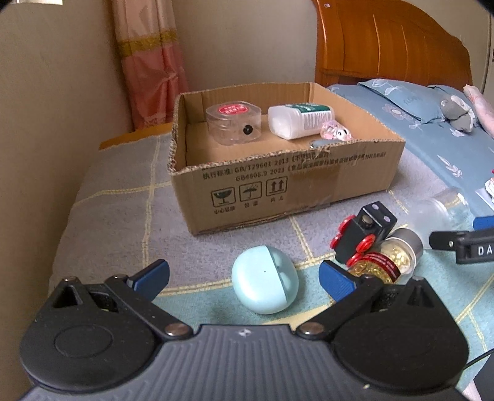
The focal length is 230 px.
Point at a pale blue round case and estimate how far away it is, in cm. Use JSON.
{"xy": [264, 283], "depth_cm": 16.4}
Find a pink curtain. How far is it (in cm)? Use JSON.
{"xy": [151, 62], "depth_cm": 63.7}
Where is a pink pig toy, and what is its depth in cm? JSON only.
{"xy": [335, 133], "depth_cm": 28.4}
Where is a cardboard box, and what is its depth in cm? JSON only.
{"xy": [308, 191], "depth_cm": 21.8}
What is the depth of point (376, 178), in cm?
23.2
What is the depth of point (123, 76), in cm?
70.7
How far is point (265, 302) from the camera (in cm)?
15.7
